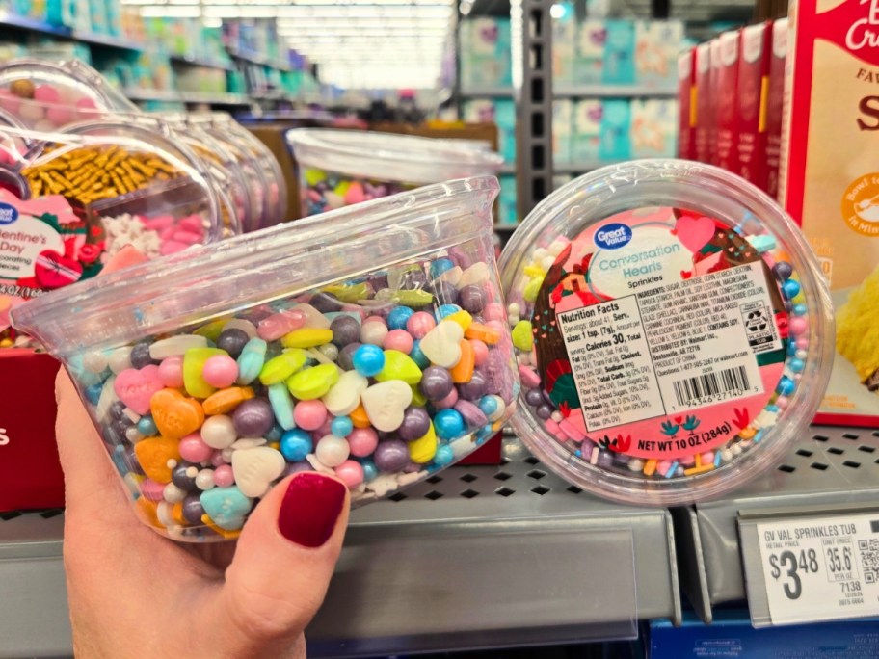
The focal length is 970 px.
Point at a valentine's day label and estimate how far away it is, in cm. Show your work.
Pixel: (659, 333)
Endpoints: (538, 295), (781, 372)
Apparent size = √((781 − 538)² + (372 − 295)²) = 255 px
True size ≈ 7.8 cm
Depth = focal length × true size ÷ apparent size = 970 × 7.8 ÷ 255 = 29.7 cm
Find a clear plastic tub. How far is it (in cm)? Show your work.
Pixel: (294, 355)
Endpoints: (86, 405), (502, 304)
Apparent size = √((502 − 86)² + (405 − 304)²) = 428 px
True size ≈ 10.9 cm
Depth = focal length × true size ÷ apparent size = 970 × 10.9 ÷ 428 = 24.7 cm
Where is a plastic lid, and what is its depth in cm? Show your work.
Pixel: (258, 265)
Endpoints: (23, 330), (493, 199)
Apparent size = √((493 − 23)² + (330 − 199)²) = 488 px
True size ≈ 12.4 cm
Depth = focal length × true size ÷ apparent size = 970 × 12.4 ÷ 488 = 24.6 cm
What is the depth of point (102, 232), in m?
0.340
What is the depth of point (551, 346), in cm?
29.9
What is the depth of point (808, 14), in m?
0.318
